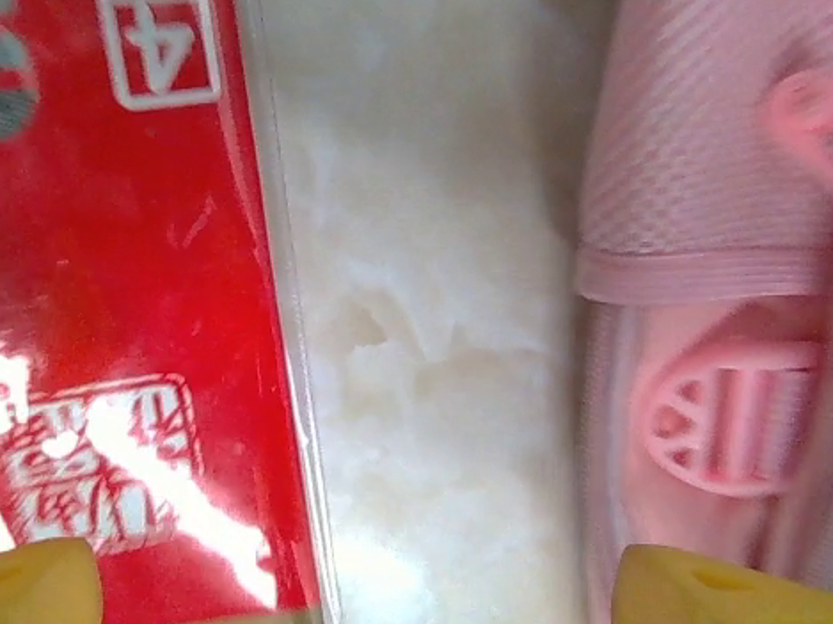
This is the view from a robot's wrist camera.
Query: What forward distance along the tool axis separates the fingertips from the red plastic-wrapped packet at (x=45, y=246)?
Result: 0.046 m
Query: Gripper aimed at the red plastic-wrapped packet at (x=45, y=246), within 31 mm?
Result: no
